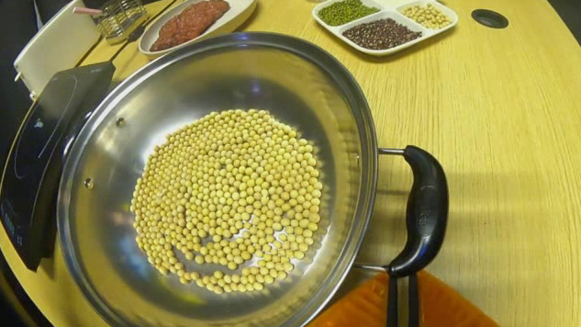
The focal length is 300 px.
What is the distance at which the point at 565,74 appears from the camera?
0.216 m

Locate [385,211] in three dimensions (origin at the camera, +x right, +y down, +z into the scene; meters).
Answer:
(0.068, 0.040, 0.203)

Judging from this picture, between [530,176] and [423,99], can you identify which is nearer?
[530,176]

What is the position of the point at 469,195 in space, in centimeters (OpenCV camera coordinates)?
(13.1, 2.9, 18.8)

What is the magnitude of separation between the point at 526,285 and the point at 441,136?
0.511 ft

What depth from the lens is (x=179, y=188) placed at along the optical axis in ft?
0.803

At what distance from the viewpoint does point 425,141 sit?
0.226m

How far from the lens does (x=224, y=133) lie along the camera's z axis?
26.2 cm

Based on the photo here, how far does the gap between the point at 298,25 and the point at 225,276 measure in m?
0.359

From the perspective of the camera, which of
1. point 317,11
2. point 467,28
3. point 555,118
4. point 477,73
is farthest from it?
point 317,11

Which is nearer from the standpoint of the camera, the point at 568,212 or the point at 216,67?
the point at 568,212

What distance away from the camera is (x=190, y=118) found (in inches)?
11.08

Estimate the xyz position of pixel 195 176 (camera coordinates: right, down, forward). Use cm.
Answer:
(-8.3, 1.3, 24.6)

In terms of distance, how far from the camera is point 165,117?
28.0cm

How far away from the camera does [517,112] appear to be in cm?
21.2

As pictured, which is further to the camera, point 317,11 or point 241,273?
point 317,11

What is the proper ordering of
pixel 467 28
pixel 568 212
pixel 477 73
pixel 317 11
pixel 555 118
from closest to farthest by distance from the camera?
pixel 568 212 → pixel 555 118 → pixel 477 73 → pixel 467 28 → pixel 317 11

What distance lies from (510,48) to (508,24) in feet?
0.244

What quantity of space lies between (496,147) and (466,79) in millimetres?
98

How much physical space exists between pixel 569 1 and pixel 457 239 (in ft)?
1.814

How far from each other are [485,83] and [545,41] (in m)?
0.165

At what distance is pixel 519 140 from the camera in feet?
0.647

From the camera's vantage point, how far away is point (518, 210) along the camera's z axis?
16.8 centimetres
